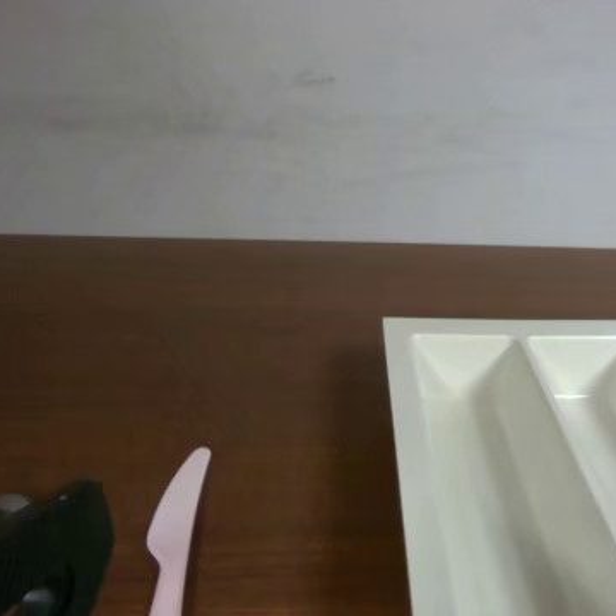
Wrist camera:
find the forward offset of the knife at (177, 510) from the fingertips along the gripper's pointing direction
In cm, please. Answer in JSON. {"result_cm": 14.3}
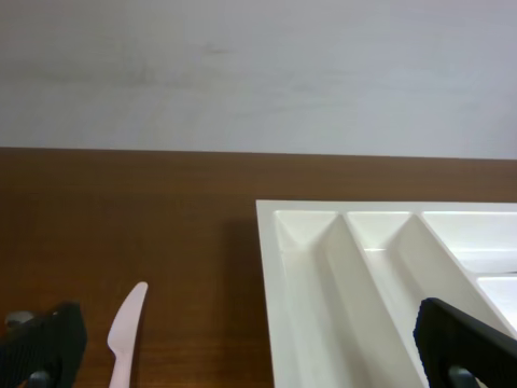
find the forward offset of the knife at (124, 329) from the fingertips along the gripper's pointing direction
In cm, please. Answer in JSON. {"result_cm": 13.5}
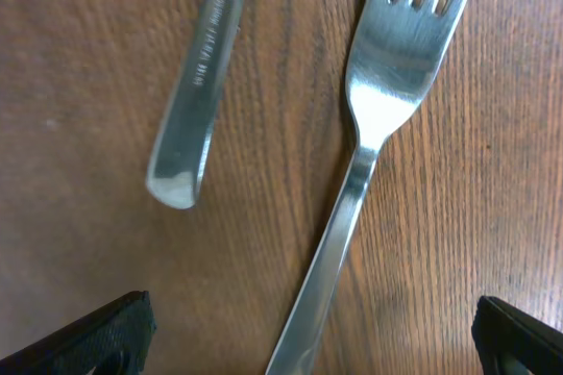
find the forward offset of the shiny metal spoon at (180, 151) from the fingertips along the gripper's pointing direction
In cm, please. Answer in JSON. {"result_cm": 3.6}
